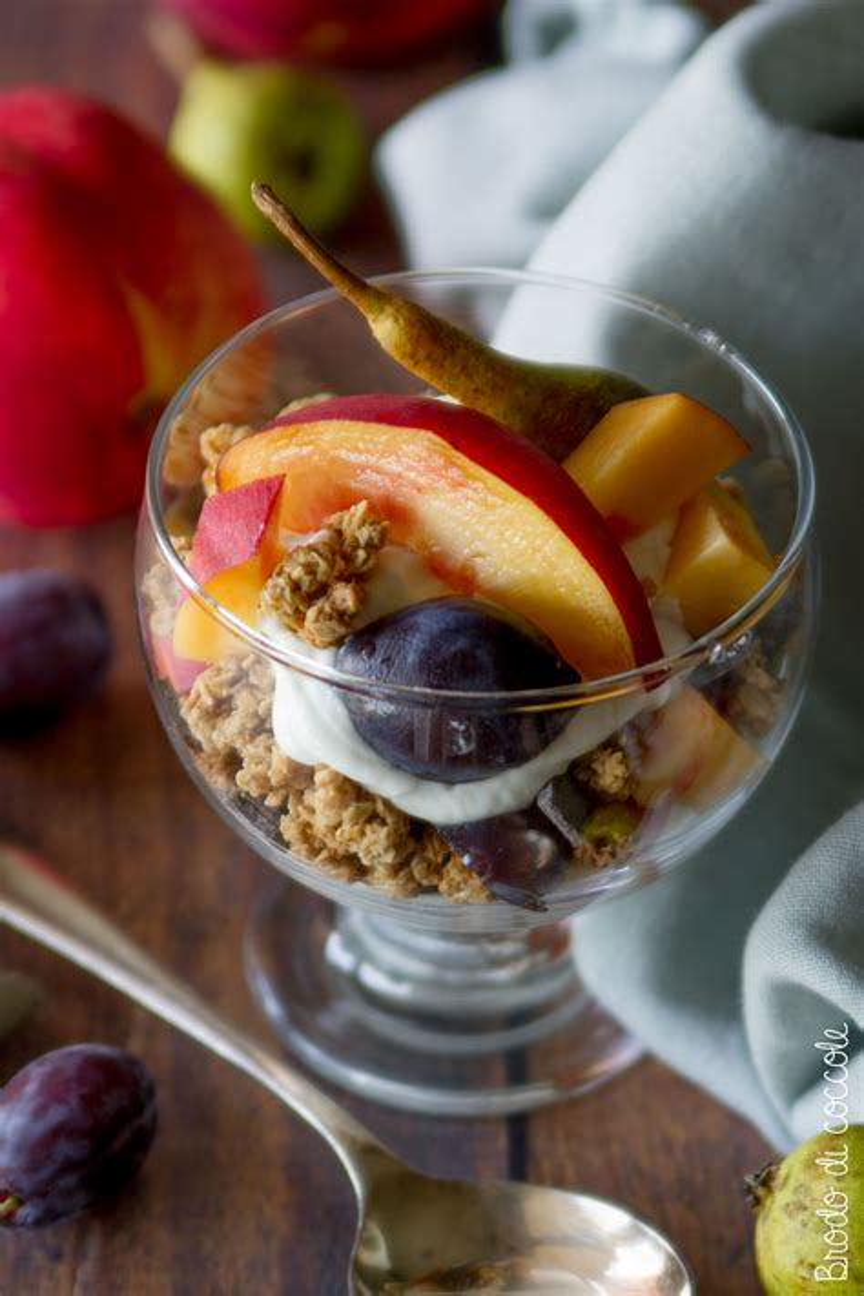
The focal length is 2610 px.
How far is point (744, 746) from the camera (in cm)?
38.1
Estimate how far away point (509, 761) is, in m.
0.349
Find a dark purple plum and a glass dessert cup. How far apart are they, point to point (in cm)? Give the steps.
Dark purple plum: pixel (454, 668), depth ≈ 34.6 cm
Glass dessert cup: pixel (385, 868), depth ≈ 36.1 cm
Offset in the image plane ≈ 2.9 cm
Depth offset = 36.1 - 34.6 = 1.5 cm
Distance = sqrt(offset in the image plane^2 + depth offset^2) = sqrt(2.9^2 + 1.5^2) = 3.3 cm
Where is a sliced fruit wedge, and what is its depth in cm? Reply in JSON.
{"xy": [462, 513], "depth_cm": 35.8}
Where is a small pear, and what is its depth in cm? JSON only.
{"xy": [463, 356], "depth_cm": 37.9}
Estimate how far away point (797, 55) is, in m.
0.432
